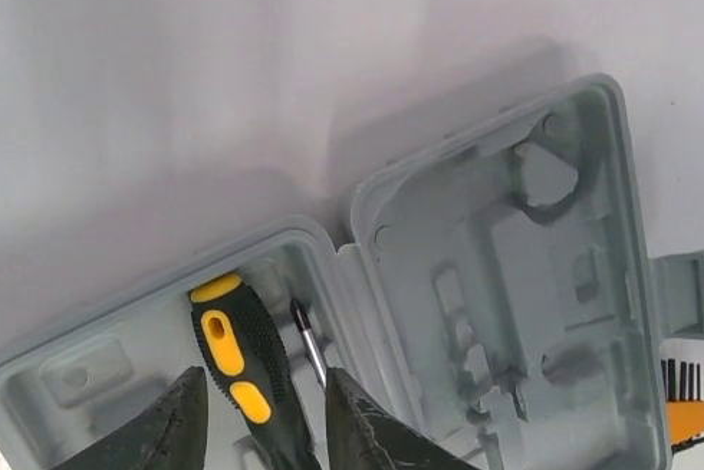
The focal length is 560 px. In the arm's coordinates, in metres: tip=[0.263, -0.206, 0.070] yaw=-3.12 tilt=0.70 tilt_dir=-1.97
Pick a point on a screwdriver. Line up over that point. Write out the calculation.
Screwdriver: at (237, 337)
Going straight down, the gripper lands at: (233, 349)
Error right in the picture ≈ 0.001 m
Error up in the picture ≈ 0.004 m
Picture right, in the arm's axes = (cos(yaw), sin(yaw)) = (cos(-3.12), sin(-3.12)) = (-1.000, -0.022)
Picture up, in the arm's axes = (-sin(yaw), cos(yaw)) = (0.022, -1.000)
Move = error right × picture right + error up × picture up = 0.001 × (-1.000, -0.022) + 0.004 × (0.022, -1.000) = (-0.001, -0.004) m
Goal = tip + move = (0.263, -0.206) + (-0.001, -0.004) = (0.262, -0.210) m
Length of the move = √((-0.001)² + (-0.004)²) = 0.004 m
Lined up before the move (within 0.02 m)? 0.004 < 0.02, so yes
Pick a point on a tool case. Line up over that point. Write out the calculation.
Tool case: at (496, 303)
Going straight down, the gripper lands at: (233, 349)
Error right in the picture ≈ 0.114 m
Error up in the picture ≈ 0.002 m
Picture right, in the arm's axes = (cos(yaw), sin(yaw)) = (cos(-3.12), sin(-3.12)) = (-1.000, -0.022)
Picture up, in the arm's axes = (-sin(yaw), cos(yaw)) = (0.022, -1.000)
Move = error right × picture right + error up × picture up = 0.114 × (-1.000, -0.022) + 0.002 × (0.022, -1.000) = (-0.114, -0.005) m
Goal = tip + move = (0.263, -0.206) + (-0.114, -0.005) = (0.149, -0.211) m
Length of the move = √((-0.114)² + (-0.005)²) = 0.114 m
Lined up before the move (within 0.02 m)? 0.114 ≥ 0.02, so no
